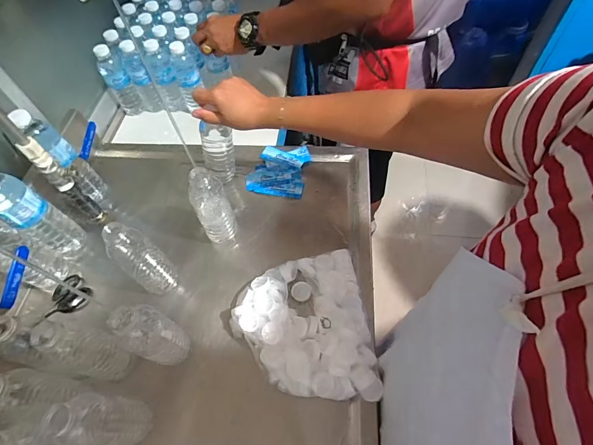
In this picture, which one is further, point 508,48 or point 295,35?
point 508,48

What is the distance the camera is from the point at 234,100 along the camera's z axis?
50.7 centimetres

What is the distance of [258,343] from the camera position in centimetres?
49.7

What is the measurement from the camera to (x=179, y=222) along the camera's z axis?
2.243 feet

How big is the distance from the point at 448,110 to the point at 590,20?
136.9 centimetres

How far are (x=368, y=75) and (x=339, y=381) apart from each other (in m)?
0.60

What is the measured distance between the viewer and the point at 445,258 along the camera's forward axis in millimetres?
1585

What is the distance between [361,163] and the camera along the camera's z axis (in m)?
0.68

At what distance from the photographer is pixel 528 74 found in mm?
1437

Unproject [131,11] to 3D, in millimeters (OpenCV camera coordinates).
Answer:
(-413, -528, 834)

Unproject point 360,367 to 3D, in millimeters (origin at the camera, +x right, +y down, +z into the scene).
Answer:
(88, 200, 458)

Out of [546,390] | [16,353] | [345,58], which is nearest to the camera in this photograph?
[546,390]

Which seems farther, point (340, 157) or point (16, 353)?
point (340, 157)

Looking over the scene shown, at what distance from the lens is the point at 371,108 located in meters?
0.45

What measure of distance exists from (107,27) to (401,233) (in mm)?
1487

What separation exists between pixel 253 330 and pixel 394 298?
101.7 centimetres

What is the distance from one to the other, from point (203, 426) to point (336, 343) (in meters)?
0.25

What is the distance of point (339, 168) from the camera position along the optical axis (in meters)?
0.69

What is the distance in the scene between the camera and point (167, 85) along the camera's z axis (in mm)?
794

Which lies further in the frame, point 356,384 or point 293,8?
point 293,8

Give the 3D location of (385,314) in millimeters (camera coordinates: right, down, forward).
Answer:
(364, 375, 1360)

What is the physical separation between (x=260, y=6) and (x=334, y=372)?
3.910 ft

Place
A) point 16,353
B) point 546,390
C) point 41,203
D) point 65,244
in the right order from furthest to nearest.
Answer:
1. point 65,244
2. point 41,203
3. point 16,353
4. point 546,390
